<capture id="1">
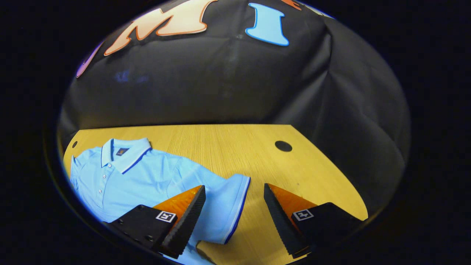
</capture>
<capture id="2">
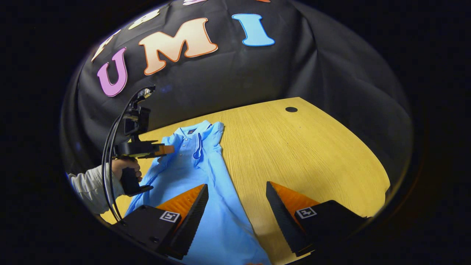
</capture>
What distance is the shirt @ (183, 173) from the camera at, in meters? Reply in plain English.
It's roughly 0.284 m from the lens.
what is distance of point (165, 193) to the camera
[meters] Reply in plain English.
Roughly 0.229 m.
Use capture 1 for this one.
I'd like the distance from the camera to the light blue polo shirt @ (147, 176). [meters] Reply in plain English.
Looks like 0.149 m.
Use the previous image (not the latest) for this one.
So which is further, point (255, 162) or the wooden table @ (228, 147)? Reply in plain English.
The more distant is the wooden table @ (228, 147).
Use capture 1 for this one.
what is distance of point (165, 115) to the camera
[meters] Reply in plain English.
0.308 m.
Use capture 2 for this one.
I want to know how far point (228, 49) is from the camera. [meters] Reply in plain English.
Point (228, 49) sits about 0.384 m away.
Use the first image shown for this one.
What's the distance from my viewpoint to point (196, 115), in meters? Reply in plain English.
It's 0.345 m away.
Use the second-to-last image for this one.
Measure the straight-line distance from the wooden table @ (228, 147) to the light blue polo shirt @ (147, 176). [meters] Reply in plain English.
Approximately 0.191 m.
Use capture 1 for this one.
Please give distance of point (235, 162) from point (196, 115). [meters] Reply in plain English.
approx 0.209 m
